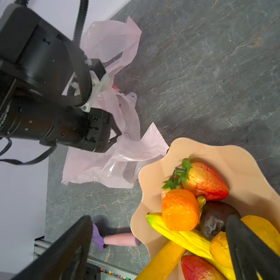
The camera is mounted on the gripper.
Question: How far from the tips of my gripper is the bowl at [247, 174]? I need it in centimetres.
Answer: 18 cm

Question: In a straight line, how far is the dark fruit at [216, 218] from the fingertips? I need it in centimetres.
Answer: 17 cm

